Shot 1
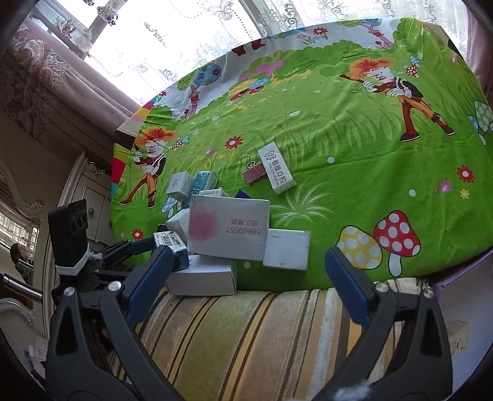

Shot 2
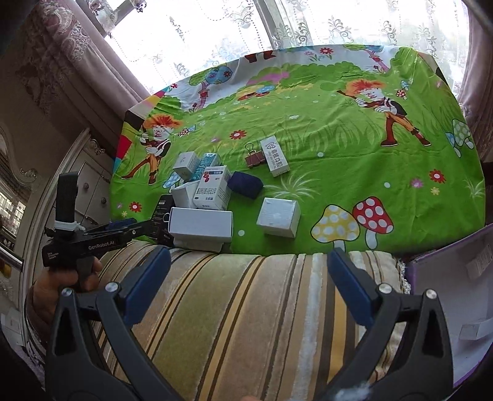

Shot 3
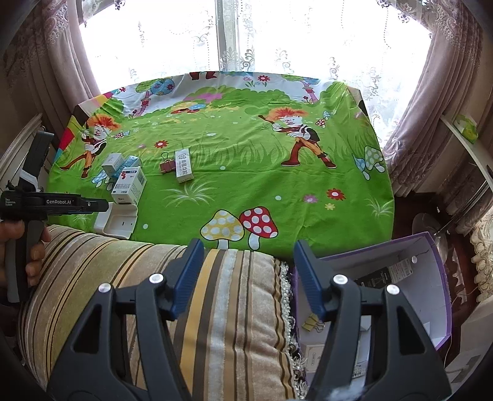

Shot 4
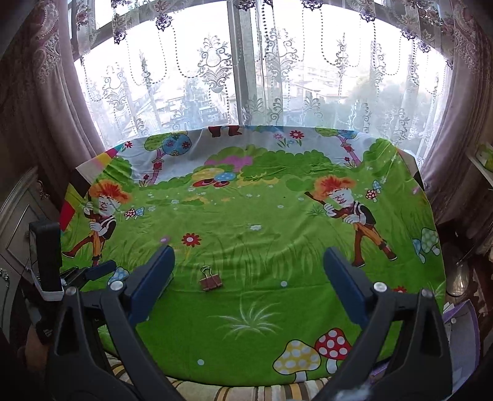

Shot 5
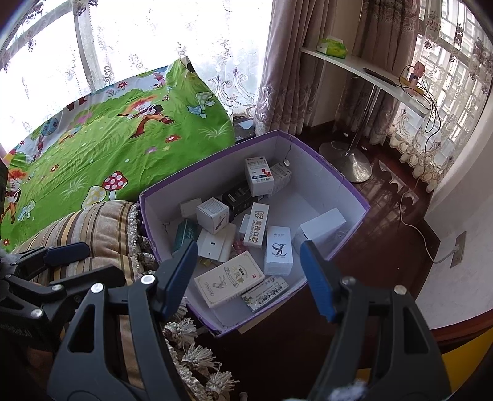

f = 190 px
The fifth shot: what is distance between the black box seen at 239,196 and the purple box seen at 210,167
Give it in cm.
7.8 cm or so.
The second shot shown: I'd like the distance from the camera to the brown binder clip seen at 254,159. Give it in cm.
I'd estimate 33.0 cm.
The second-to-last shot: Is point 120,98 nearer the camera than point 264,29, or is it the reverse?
Should be point 264,29.
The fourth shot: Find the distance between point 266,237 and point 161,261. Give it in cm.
Somewhere around 25.9 cm.
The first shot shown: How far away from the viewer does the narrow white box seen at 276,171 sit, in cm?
About 25.6 cm from the camera.
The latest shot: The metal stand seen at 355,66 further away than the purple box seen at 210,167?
Yes
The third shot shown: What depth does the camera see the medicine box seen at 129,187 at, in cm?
It's 28.2 cm away.
